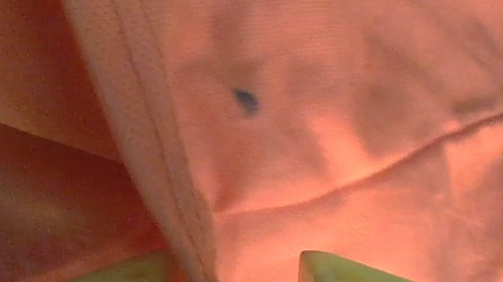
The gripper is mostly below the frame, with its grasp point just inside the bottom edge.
At what distance from the camera does the cloth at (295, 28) appear in centimeters? A rough figure will do. Format: JSON -> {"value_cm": 13}
Please give the horizontal and the vertical move that line up the jaws with the cloth. Use centimeters. A rough figure will do. Format: JSON Positive means right and down. -> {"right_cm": 1, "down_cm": -3}
